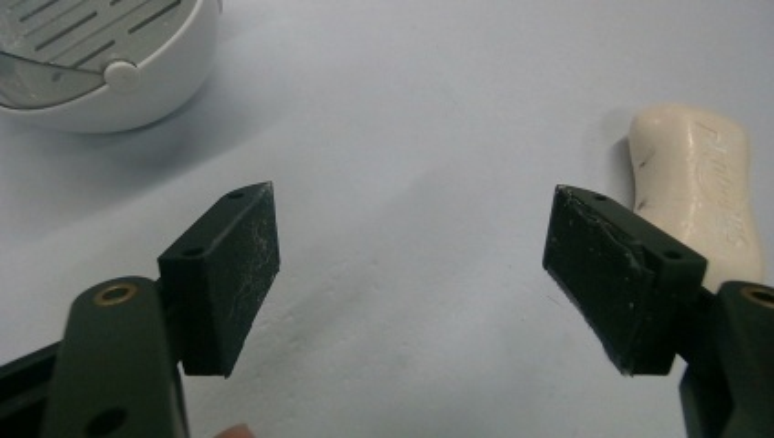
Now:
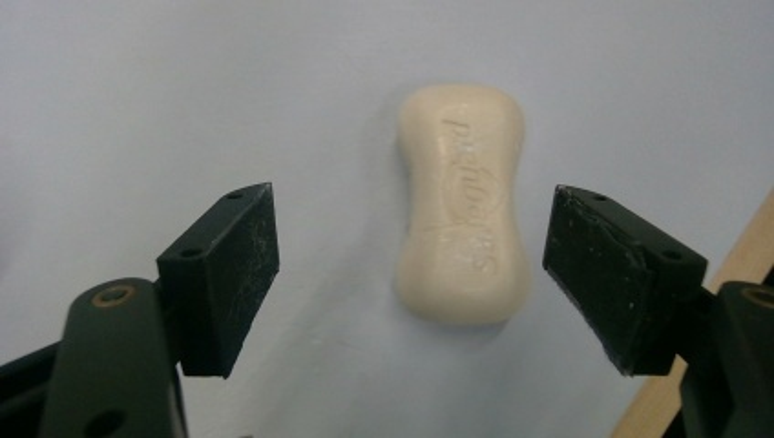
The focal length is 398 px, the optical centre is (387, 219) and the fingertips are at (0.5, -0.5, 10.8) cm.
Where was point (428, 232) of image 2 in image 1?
[679, 203]
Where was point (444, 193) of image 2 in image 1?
[697, 175]
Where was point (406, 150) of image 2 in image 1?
[647, 142]
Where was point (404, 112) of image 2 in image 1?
[646, 114]
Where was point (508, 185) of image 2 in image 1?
[748, 187]
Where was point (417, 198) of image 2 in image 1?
[665, 176]
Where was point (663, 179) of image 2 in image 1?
out of view
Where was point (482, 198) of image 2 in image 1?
[730, 187]
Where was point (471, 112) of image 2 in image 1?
[717, 123]
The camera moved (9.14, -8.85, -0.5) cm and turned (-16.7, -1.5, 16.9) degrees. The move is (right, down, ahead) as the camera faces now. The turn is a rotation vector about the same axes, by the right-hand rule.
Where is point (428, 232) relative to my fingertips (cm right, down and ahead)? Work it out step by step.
Match in image 1: (679, 203)
Lens distortion: small
With the camera's turn undone = (679, 203) rotated by (16.7, 1.5, -16.9) degrees = (686, -17)
Disparity in x = 686 − 428 = 258 px
Pixels from centre = 686 − 387 = 299 px
Depth = (focal length × move right − pixels from centre × move ahead) / disparity = (398 × 9.14 − 299 × (-0.5)) / 258 = (3637.72 − (-149.5)) / 258 = 3787.22 / 258 = 14.7 cm
Right of the camera = (x − centre x) × depth / focal length = (428 − 387) × 14.7 / 398 = 1.5 cm
Down from the camera = (y − centre y) × depth / focal length = (232 − 219) × 14.7 / 398 = 0.5 cm
From the fingertips = (right, down, depth) − fingertips = (1.5, 0.5, 14.7) − (0.5, -0.5, 10.8) = (1.0, 1.0, 3.9) cm
Would closing now pinch that exact spot? no
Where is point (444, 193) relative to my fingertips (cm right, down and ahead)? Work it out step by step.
Match in image 1: (697, 175)
Lens distortion: small
With the camera's turn undone = (697, 175) rotated by (16.7, 1.5, -16.9) degrees = (704, -58)
Disparity in x = 704 − 444 = 260 px
Pixels from centre = 704 − 387 = 317 px
Depth = (focal length × move right − pixels from centre × move ahead) / disparity = (398 × 9.14 − 317 × (-0.5)) / 260 = (3637.72 − (-158.5)) / 260 = 3796.22 / 260 = 14.6 cm
Right of the camera = (x − centre x) × depth / focal length = (444 − 387) × 14.6 / 398 = 2.1 cm
Down from the camera = (y − centre y) × depth / focal length = (193 − 219) × 14.6 / 398 = -1.0 cm
From the fingertips = (right, down, depth) − fingertips = (2.1, -1.0, 14.6) − (0.5, -0.5, 10.8) = (1.6, -0.5, 3.8) cm
Would closing now pinch that exact spot? no
